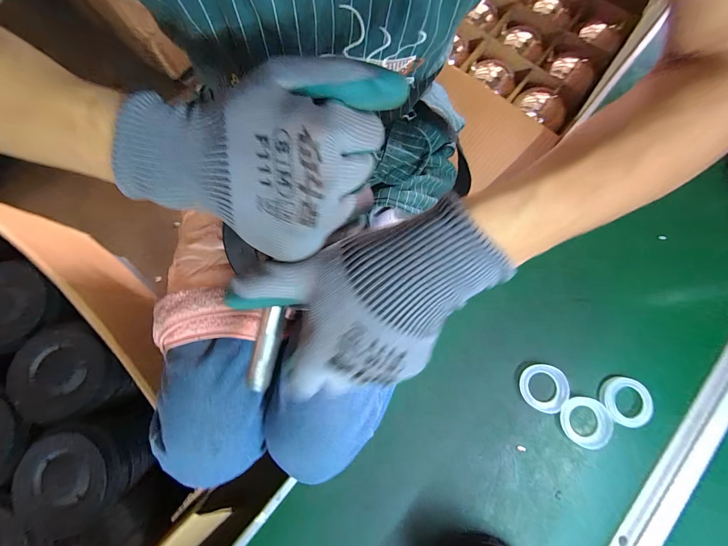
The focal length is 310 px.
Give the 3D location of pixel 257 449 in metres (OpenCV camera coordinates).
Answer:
(-0.101, 0.167, 0.298)

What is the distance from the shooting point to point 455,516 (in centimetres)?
38.4

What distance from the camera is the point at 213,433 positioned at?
0.890 feet

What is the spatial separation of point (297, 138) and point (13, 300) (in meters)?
0.54

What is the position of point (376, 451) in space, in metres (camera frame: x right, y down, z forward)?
(0.015, 0.226, 0.398)

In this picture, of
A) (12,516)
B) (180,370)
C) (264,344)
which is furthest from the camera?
(12,516)

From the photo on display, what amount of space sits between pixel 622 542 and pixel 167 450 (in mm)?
512

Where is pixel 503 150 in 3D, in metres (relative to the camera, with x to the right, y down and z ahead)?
(0.270, -0.237, 0.608)

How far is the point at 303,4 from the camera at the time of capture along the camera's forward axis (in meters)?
0.18

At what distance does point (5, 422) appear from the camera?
0.40 meters

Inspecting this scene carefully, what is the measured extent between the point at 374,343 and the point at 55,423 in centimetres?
45.6

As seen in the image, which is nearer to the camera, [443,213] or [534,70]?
[443,213]

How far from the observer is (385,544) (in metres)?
0.38

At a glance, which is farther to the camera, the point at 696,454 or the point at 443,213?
the point at 696,454

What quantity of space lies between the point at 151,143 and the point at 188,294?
0.17m

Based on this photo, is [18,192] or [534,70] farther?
[18,192]

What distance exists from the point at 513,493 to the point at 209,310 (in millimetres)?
413

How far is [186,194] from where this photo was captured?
18.0 centimetres

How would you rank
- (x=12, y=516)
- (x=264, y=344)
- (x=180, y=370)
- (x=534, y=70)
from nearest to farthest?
(x=264, y=344) < (x=180, y=370) < (x=12, y=516) < (x=534, y=70)

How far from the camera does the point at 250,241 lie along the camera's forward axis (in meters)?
0.19

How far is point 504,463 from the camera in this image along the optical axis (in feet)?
1.29

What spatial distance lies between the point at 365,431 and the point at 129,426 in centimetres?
33.0

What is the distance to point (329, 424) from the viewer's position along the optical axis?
0.27m
